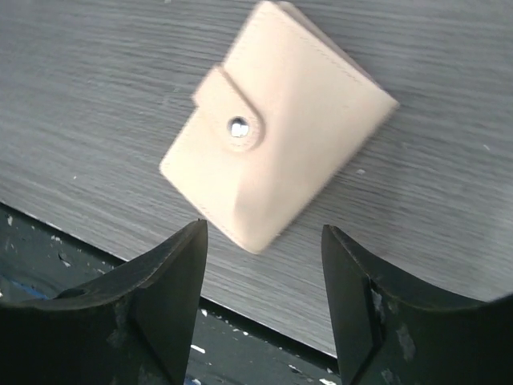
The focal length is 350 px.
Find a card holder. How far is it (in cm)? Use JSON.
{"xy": [292, 107], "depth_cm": 16.0}
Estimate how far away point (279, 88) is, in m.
0.160
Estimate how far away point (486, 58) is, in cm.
14.3
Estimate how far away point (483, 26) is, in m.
0.141
